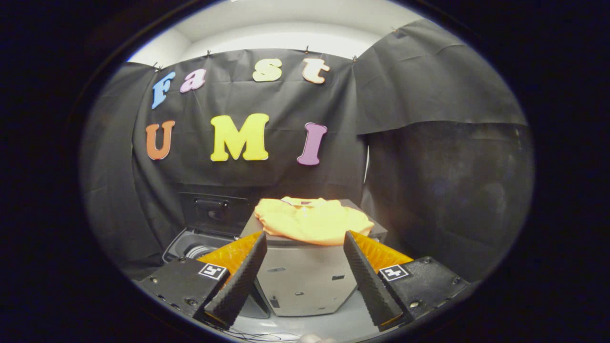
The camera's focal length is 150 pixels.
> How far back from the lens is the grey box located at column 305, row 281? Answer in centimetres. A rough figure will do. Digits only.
34
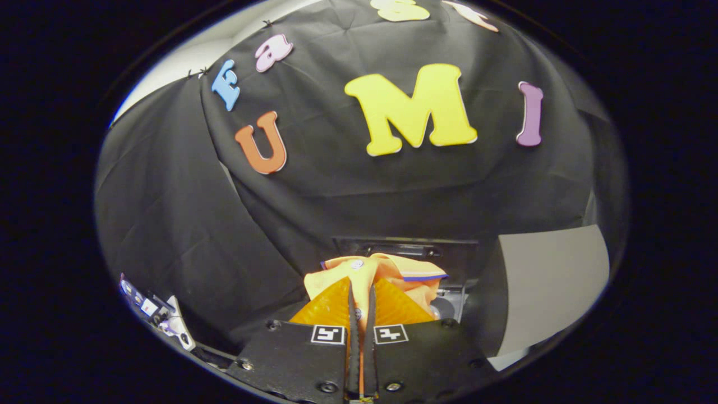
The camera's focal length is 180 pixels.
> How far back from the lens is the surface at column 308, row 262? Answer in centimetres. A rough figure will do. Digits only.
104
